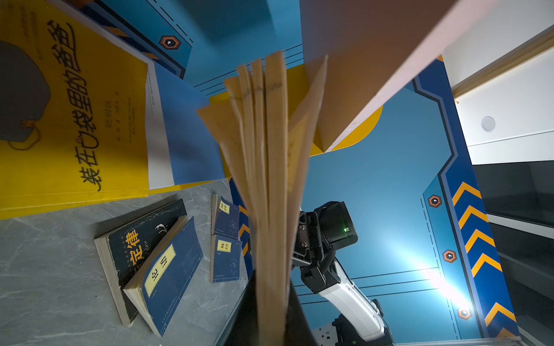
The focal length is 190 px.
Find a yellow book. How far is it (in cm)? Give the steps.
Location: (74, 156)
Edge pixels: (74, 19), (74, 204)
Apparent span = 204 - 19 = 185 px
Actual span ~ 14.5 cm
Depth = focal length * actual span / apparent span = 190 * 14.5 / 185 = 14.9 cm
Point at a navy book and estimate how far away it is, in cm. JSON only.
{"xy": [226, 249], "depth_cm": 67.4}
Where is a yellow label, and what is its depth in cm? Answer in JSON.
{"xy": [162, 263], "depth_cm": 39.2}
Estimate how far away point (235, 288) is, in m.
0.71
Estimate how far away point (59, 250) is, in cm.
27.1
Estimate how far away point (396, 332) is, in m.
0.76
